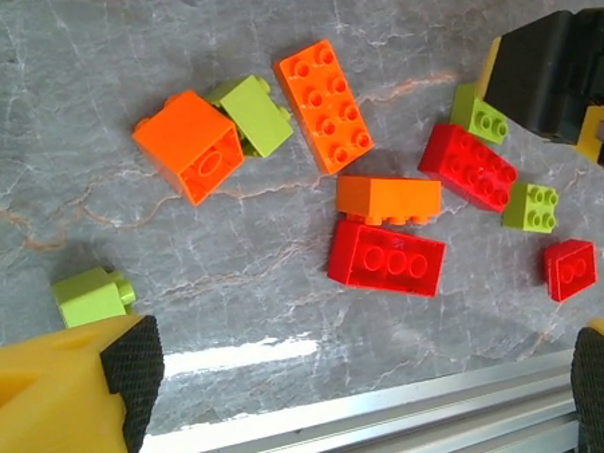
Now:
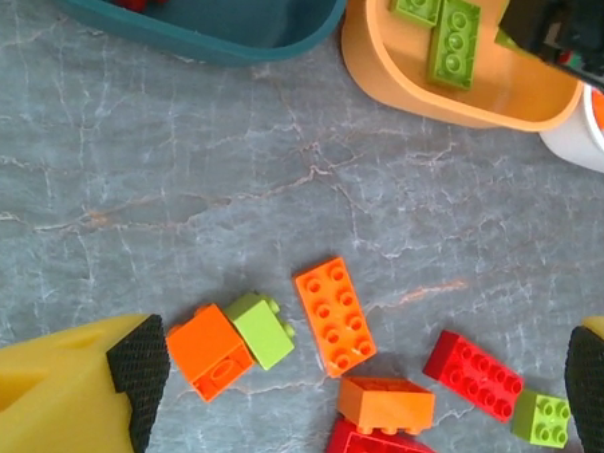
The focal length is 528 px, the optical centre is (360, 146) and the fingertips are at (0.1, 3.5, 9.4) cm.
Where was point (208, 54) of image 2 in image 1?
out of view
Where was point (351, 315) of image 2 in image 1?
[345, 104]
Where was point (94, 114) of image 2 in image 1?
out of view
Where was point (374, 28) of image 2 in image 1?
out of view
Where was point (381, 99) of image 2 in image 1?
out of view
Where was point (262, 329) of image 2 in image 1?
[255, 109]
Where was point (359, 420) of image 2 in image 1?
[369, 210]
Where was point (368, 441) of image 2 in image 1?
[378, 234]
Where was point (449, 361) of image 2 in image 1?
[448, 150]
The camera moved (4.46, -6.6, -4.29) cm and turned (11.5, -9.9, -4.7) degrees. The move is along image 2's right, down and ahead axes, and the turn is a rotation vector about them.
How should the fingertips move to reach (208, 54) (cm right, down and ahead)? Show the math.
In image 1: out of view, so can't triangulate
Depth ≈ 26.4 cm
Right of the camera = (x − centre x) × depth / focal length = (208 − 360) × 26.4 / 528 = -7.6 cm
Down from the camera = (y − centre y) × depth / focal length = (54 − 146) × 26.4 / 528 = -4.6 cm
From the fingertips = (right, down, depth) − fingertips = (-7.6, -4.6, 26.4) − (0.1, 3.5, 9.4) = (-7.7, -8.1, 17.0) cm
If I closed now, would that point be between the fingertips? no
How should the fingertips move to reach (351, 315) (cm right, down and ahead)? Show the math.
In image 1: (345, 104)
Lens distortion: small
With the camera's turn undone = (345, 104) rotated by (-11.5, 9.9, 4.7) degrees = (436, 213)
Shift in y = 213 − 315 = -102 px
Pixels from centre = 213 − 146 = 67 px
Depth = (focal length × move down − pixels from centre × move ahead) / shift = (528 × (-6.6) − 67 × (-4.29)) / (-102) = (-3484.8 − (-287.43)) / (-102) = -3197.37 / (-102) = 31.3 cm
Right of the camera = (x − centre x) × depth / focal length = (351 − 360) × 31.3 / 528 = -0.5 cm
Down from the camera = (y − centre y) × depth / focal length = (315 − 146) × 31.3 / 528 = 10.0 cm
From the fingertips = (right, down, depth) − fingertips = (-0.5, 10.0, 31.3) − (0.1, 3.5, 9.4) = (-0.6, 6.5, 21.9) cm
If I closed now, would that point be between the fingertips? no
